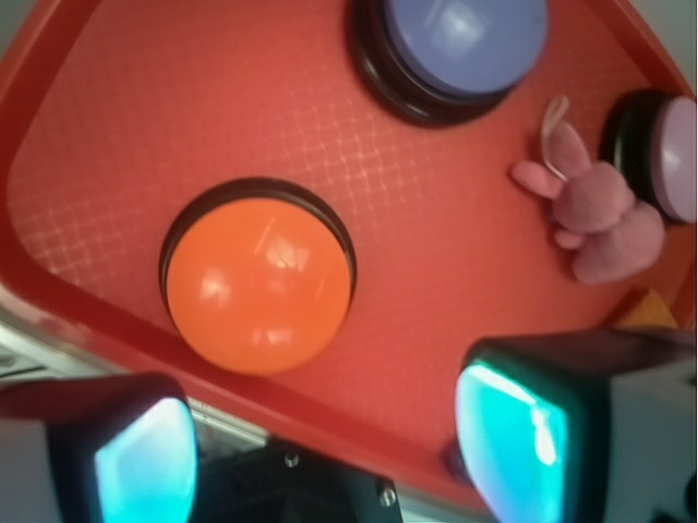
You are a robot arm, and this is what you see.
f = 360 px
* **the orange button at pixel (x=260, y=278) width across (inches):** 2.7
